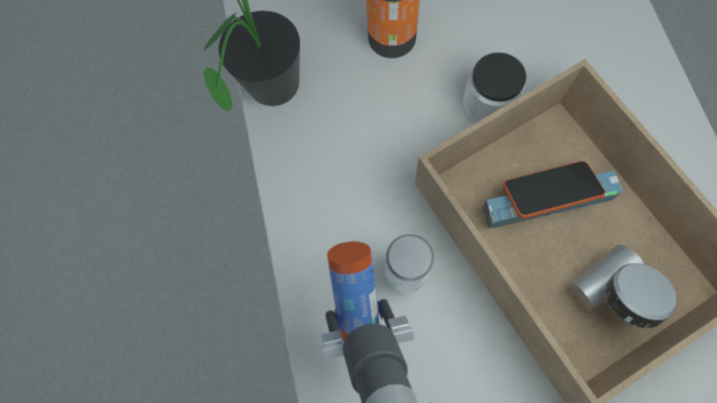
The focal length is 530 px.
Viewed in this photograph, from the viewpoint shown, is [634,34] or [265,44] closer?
[265,44]

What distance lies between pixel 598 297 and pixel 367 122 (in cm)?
45.8

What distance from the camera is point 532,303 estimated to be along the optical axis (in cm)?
81.9

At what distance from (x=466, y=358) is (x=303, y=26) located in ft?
2.133

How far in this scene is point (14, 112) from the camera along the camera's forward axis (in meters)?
2.005

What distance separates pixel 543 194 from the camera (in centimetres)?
81.1

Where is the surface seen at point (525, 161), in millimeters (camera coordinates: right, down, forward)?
(278, -67, 889)

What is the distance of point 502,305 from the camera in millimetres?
799

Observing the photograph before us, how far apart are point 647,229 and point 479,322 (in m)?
0.308

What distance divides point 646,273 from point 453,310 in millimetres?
274

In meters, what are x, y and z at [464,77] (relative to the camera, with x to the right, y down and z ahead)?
(0.188, -0.219, 0.945)

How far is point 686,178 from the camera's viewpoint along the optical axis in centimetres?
74.6

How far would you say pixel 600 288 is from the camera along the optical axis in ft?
2.505

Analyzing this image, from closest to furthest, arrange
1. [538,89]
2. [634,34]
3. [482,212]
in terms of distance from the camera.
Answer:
[538,89], [482,212], [634,34]

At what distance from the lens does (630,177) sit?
2.796 feet

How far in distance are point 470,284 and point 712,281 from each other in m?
0.362

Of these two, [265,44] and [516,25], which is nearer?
[265,44]

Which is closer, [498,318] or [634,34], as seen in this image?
[498,318]

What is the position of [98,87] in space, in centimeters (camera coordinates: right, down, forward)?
(-98.2, -43.1, 201.9)

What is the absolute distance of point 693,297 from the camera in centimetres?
80.9

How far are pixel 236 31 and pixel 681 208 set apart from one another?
730mm

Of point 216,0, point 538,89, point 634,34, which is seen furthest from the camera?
point 216,0

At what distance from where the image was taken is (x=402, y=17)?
2.808 ft
